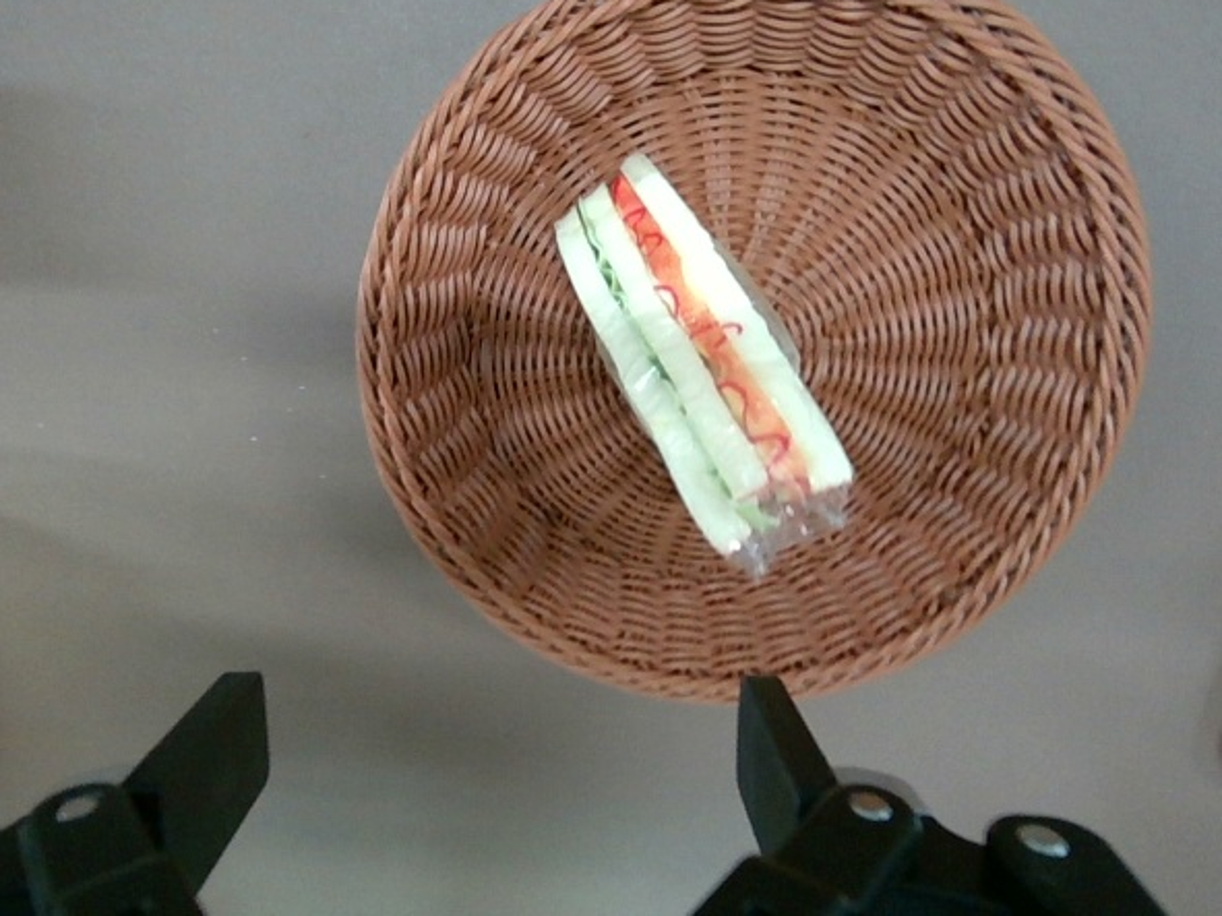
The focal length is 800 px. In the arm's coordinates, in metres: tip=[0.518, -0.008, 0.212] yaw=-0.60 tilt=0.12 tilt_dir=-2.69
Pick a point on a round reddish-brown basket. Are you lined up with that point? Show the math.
Round reddish-brown basket: pixel (460, 193)
Going straight down, the gripper lands at: (563, 429)
Offset right in the image ≈ -0.036 m
Offset up in the image ≈ 0.101 m
Image right, in the arm's axes = (cos(yaw), sin(yaw)) = (cos(-0.60), sin(-0.60)) = (0.825, -0.565)
Image up, in the arm's axes = (-sin(yaw), cos(yaw)) = (0.565, 0.825)
Move = offset right * image right + offset up * image up = -0.036 * (0.825, -0.565) + 0.101 * (0.565, 0.825) = (0.027, 0.104) m
Target = tip + move = (0.518, -0.008) + (0.027, 0.104) = (0.545, 0.096) m
Length of the move = sqrt(0.027^2 + 0.104^2) = 0.107 m
Lined up (within 0.02 m)? 0.107 >= 0.02, so no
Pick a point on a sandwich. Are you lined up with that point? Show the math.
Sandwich: pixel (697, 389)
Going straight down, the gripper lands at: (563, 429)
Offset right in the image ≈ 0.048 m
Offset up in the image ≈ 0.038 m
Image right, in the arm's axes = (cos(yaw), sin(yaw)) = (cos(-0.60), sin(-0.60)) = (0.825, -0.565)
Image up, in the arm's axes = (-sin(yaw), cos(yaw)) = (0.565, 0.825)
Move = offset right * image right + offset up * image up = 0.048 * (0.825, -0.565) + 0.038 * (0.565, 0.825) = (0.061, 0.004) m
Target = tip + move = (0.518, -0.008) + (0.061, 0.004) = (0.579, -0.004) m
Length of the move = sqrt(0.061^2 + 0.004^2) = 0.061 m
Lined up (within 0.02 m)? 0.061 >= 0.02, so no
